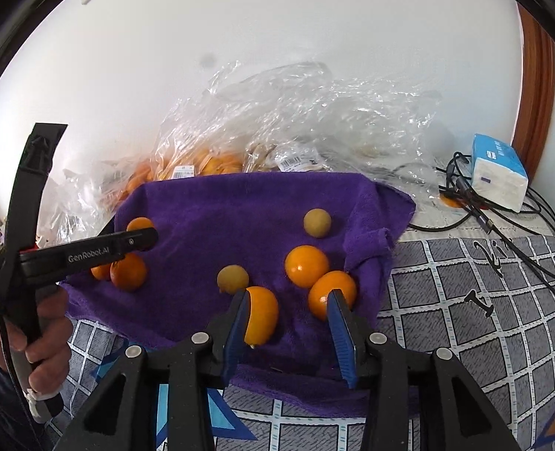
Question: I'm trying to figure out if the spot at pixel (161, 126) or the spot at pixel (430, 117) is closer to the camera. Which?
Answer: The spot at pixel (430, 117).

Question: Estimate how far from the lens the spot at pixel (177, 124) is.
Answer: 33.1 cm.

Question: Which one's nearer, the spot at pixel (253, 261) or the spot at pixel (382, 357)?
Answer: The spot at pixel (382, 357).

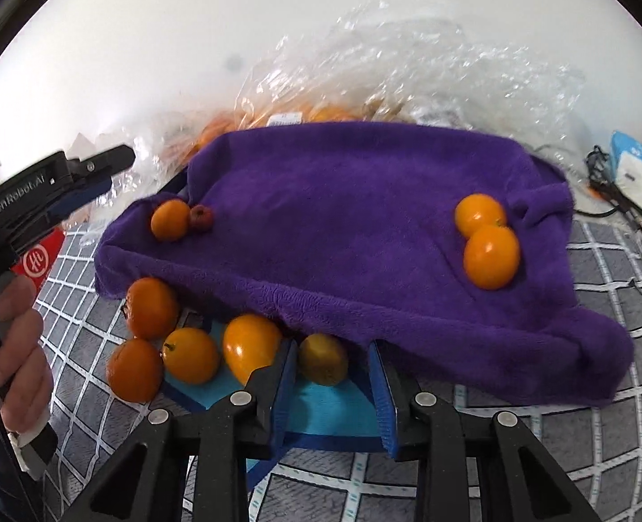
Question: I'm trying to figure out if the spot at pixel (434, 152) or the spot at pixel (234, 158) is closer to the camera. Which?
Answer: The spot at pixel (434, 152).

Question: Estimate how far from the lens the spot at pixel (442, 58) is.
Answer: 24.1 cm.

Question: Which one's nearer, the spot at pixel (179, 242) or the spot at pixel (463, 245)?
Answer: The spot at pixel (463, 245).

